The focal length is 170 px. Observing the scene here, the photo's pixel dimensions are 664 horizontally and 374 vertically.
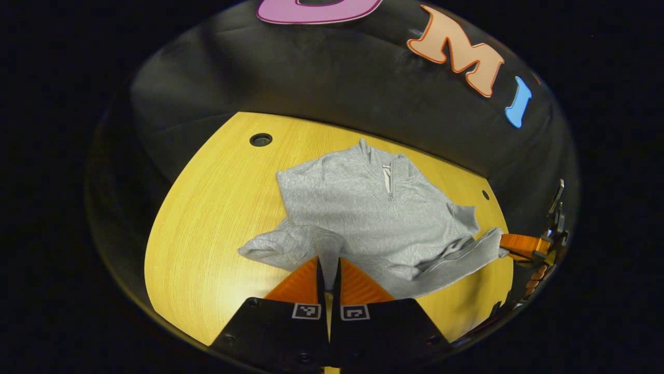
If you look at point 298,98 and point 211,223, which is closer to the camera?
point 211,223

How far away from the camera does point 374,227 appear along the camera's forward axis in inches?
10.22

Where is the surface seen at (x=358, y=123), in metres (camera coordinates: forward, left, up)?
(0.419, -0.072, 0.206)

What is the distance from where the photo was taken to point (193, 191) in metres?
0.228

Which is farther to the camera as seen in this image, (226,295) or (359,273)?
(226,295)

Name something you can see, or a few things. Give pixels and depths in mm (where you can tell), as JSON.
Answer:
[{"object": "yellow worktop", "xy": [207, 208], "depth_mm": 221}, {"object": "grey sweatshirt", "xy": [363, 208], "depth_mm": 280}, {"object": "sleeve cuff", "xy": [327, 244]}]

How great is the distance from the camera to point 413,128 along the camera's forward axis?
40.7cm

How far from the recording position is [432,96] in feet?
1.007

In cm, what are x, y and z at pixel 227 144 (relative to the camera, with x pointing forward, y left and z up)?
(31.5, 24.0, 11.7)

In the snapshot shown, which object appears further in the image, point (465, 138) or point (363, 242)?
point (465, 138)

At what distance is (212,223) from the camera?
20.8 centimetres

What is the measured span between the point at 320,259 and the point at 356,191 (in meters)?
0.188

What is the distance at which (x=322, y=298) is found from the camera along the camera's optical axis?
0.078 metres

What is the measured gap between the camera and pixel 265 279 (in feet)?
0.599

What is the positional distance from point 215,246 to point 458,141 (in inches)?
26.95

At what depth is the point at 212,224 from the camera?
208mm

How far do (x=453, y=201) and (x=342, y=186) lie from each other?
333 millimetres

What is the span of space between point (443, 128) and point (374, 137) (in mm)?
223
